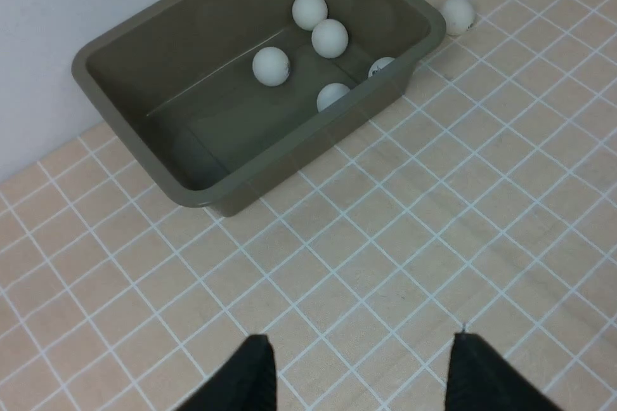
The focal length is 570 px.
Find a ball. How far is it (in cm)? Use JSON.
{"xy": [329, 35], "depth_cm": 60.9}
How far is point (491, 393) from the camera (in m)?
0.089
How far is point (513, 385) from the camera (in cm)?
9.2
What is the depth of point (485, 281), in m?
0.512
